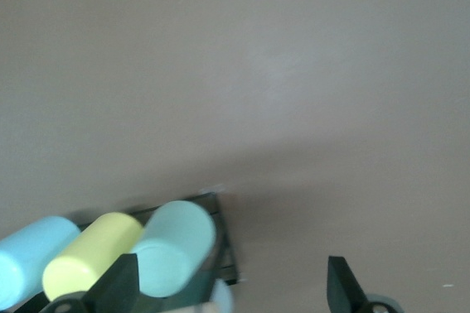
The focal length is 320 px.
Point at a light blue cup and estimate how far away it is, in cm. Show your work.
Location: (176, 240)
Edge pixels: (144, 231), (197, 267)
Span in pixels = √((197 - 144)² + (267 - 231)²) = 64 px
Physical span ≈ 6.1 cm
Depth = focal length × physical span / span in pixels = 320 × 6.1 / 64 = 30.5 cm
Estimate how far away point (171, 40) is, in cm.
41.7
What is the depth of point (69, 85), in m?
0.425
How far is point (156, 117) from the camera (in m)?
0.427
